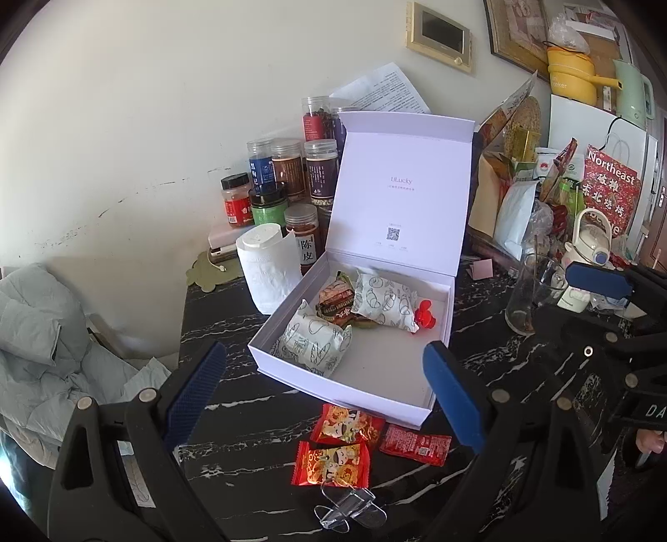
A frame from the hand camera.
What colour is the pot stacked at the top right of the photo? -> Yellow
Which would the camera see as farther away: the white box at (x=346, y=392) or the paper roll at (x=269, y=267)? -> The farther one is the paper roll.
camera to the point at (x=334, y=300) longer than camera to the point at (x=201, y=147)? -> no
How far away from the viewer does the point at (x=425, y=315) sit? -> The depth is 0.338 m.
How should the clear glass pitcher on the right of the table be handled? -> Grip it gently but firmly and keep it upright, since glass can break if squeezed or dropped.
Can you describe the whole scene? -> A dark marbled table stands against a pale wall, with an open box holding a few wrapped packets in the middle. Stacked jars and a white roll sit behind it on the left, while bags, a kettle and other household items crowd the right side. Some small red and orange packets lie in front of the box, and grey bedding is visible off to the left.
